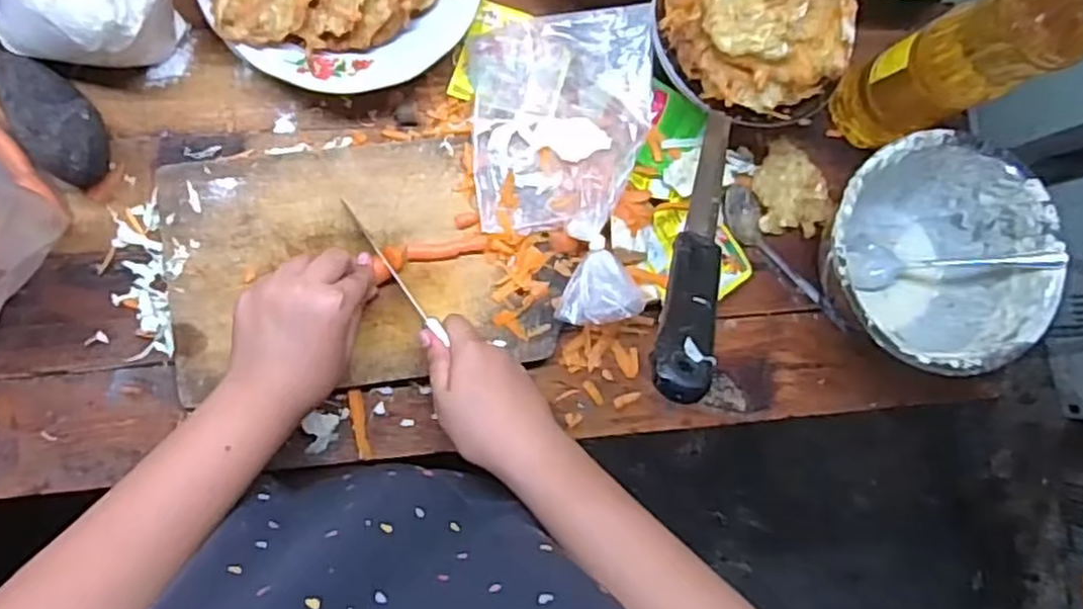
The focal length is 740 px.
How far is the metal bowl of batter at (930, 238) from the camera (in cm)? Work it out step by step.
Edges: (822, 261), (1069, 261)
Physical size: about 19.3 cm
Apparent size = 1069 - 822 = 247 px
Distance = focal length * physical size / apparent size = 740 * 19.3 / 247 = 57.8 cm
